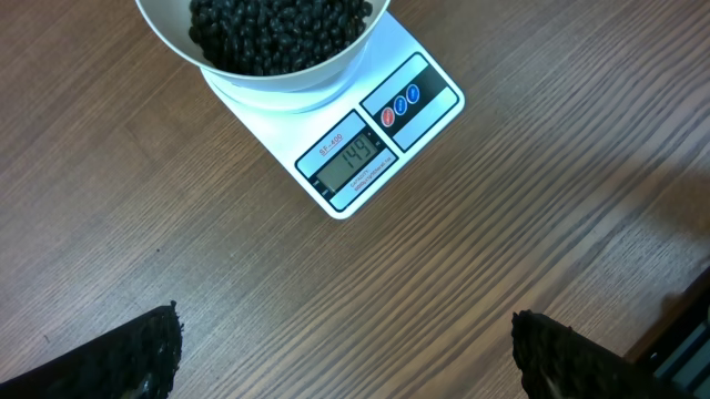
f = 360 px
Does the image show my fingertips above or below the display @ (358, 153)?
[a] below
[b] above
a
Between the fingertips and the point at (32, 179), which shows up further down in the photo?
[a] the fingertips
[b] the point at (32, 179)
a
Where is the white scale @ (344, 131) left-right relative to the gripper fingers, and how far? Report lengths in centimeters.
left: 1.0 cm
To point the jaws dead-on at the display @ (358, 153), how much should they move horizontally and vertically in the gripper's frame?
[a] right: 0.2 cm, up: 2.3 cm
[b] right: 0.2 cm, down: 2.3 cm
b
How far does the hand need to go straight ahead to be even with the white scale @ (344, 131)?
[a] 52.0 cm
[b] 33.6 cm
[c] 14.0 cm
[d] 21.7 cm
d
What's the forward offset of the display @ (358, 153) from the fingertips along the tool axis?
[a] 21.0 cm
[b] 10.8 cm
a
